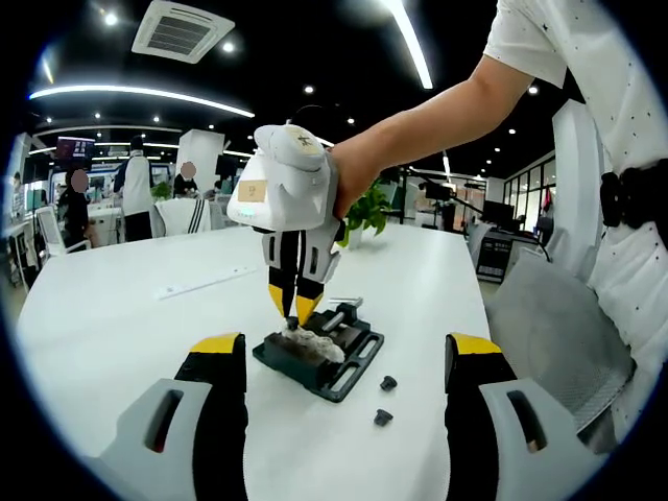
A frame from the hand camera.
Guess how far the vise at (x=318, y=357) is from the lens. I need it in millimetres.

219

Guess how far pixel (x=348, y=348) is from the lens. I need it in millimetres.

267

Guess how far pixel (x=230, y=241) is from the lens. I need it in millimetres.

866

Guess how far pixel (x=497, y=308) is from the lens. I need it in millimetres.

382

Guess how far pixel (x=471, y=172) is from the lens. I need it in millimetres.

5537

